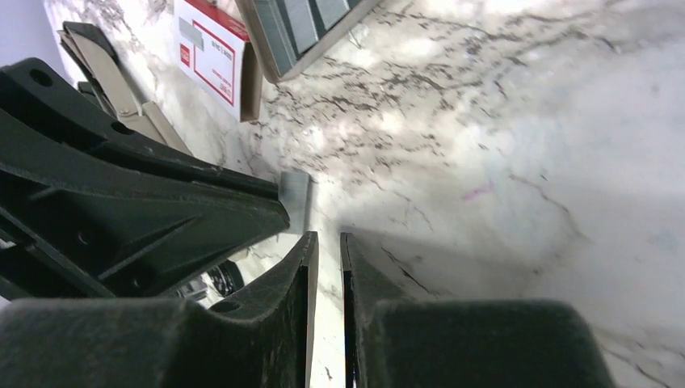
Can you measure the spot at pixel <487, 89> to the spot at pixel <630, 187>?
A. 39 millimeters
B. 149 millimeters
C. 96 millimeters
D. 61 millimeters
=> A
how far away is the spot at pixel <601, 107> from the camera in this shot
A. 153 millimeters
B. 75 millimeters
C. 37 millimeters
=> B
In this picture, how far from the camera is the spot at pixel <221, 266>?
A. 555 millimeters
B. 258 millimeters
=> B
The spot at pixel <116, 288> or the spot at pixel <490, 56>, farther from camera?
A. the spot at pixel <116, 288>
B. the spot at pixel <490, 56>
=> A
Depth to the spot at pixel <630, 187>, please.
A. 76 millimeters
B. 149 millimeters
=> A
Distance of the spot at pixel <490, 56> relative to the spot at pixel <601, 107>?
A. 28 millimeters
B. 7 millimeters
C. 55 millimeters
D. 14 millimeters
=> A
